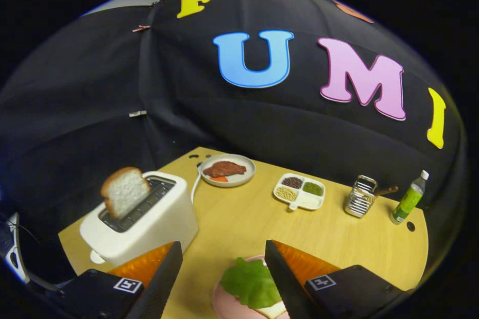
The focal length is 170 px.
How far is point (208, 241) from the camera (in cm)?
36.1
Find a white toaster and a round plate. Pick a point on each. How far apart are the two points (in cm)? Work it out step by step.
White toaster: at (160, 222), depth: about 23.6 cm
Round plate: at (238, 179), depth: about 58.5 cm
Offset in the image plane: about 15.9 cm
Depth offset = 58.5 - 23.6 = 34.9 cm
Total distance = sqrt(offset in the image plane^2 + depth offset^2) = sqrt(15.9^2 + 34.9^2) = 38.4 cm
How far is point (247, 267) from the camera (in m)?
0.264
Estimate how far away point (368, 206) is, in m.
0.357
